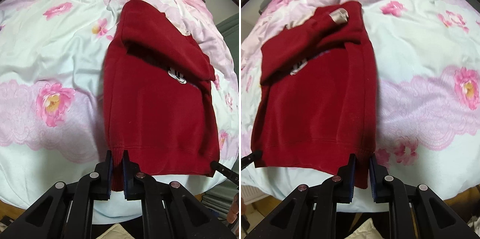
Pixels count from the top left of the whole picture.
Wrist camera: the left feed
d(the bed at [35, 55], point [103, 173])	222 mm
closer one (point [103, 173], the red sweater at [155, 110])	point [103, 173]
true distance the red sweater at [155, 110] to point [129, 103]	52 mm
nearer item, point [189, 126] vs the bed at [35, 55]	the bed at [35, 55]
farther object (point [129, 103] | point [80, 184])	point [129, 103]
